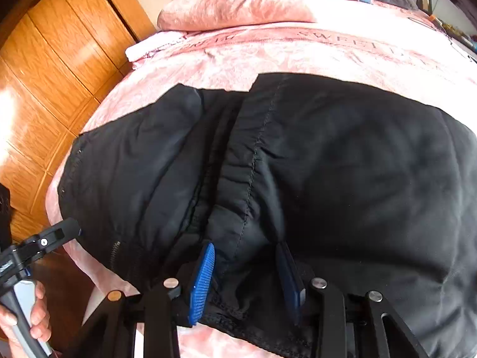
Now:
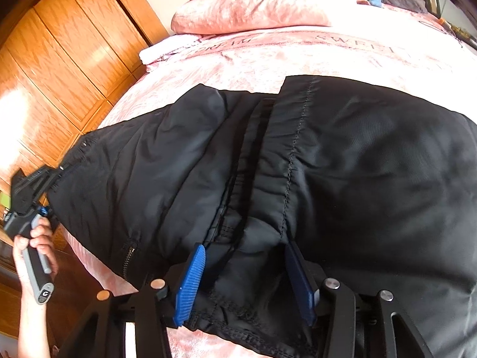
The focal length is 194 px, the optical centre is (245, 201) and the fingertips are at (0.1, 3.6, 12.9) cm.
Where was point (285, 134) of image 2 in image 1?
[252, 127]
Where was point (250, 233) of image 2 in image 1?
[215, 221]
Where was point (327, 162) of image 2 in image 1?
[291, 153]
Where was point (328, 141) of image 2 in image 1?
[293, 133]
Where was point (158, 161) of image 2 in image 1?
[140, 159]
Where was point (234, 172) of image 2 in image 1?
[205, 165]
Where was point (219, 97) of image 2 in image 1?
[197, 95]
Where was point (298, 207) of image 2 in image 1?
[262, 195]
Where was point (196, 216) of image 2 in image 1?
[172, 208]
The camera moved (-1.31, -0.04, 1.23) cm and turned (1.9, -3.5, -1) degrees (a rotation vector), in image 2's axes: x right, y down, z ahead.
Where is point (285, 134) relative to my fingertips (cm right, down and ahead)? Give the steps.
Match in image 1: (252, 127)
Lens distortion: too large to triangulate
Depth ≈ 12.7 cm
Right of the camera ≈ 2.8 cm
Down from the camera ≈ -4.6 cm
Offset = (right, down, depth) - fingertips = (2.8, -4.6, 12.7) - (0.1, 3.6, 12.9) = (2.7, -8.2, -0.2) cm
Between the fingers? no
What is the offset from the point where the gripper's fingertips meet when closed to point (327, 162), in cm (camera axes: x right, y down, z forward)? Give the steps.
Match in image 1: (291, 153)
Lens distortion: too large to triangulate
Depth ≈ 11.4 cm
Right of the camera ≈ 5.2 cm
Down from the camera ≈ -2.5 cm
Offset = (right, down, depth) - fingertips = (5.2, -2.5, 11.4) - (0.1, 3.6, 12.9) = (5.1, -6.1, -1.5) cm
Between the fingers? no
